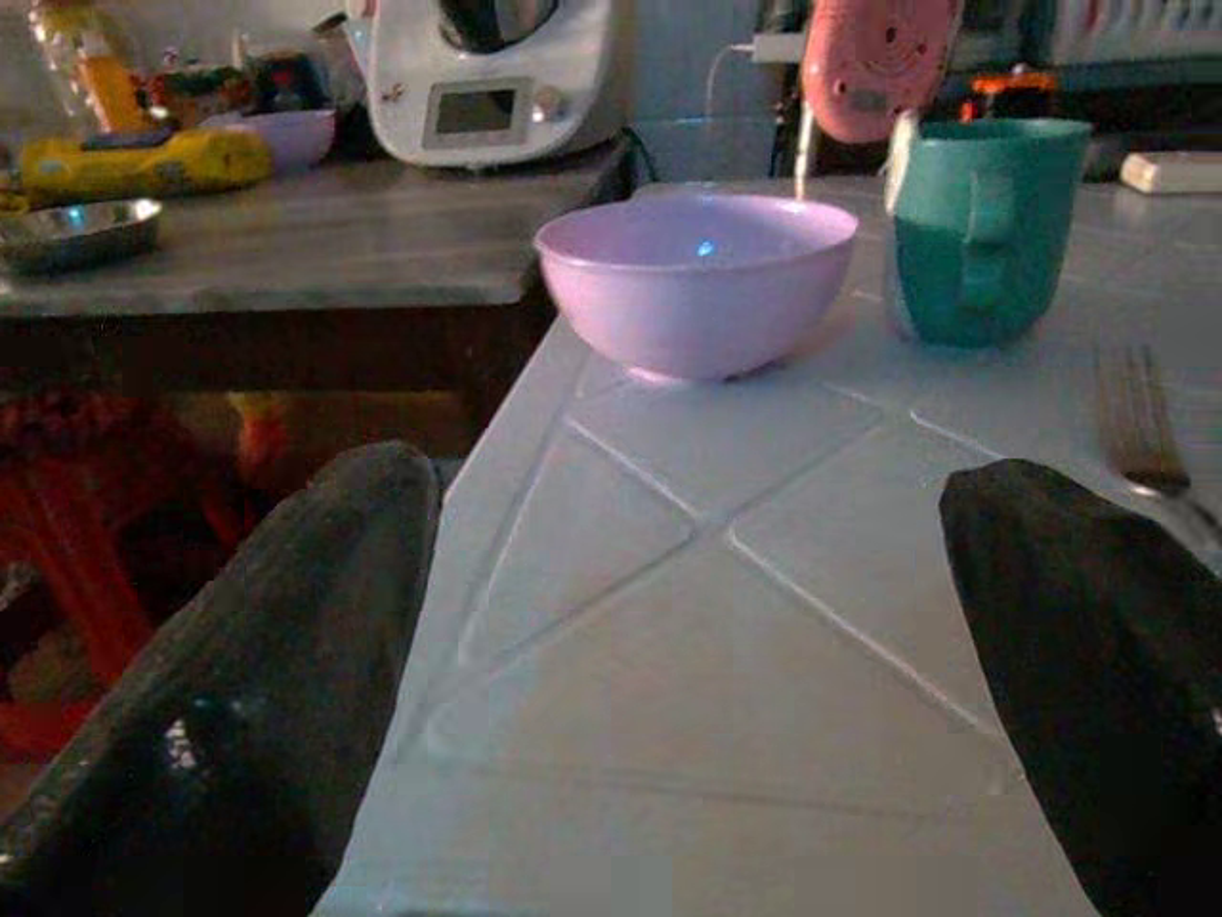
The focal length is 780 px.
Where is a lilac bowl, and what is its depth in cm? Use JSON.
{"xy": [694, 285], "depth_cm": 28.8}
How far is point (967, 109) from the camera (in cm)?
67.0
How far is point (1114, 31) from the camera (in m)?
0.68
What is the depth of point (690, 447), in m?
0.30
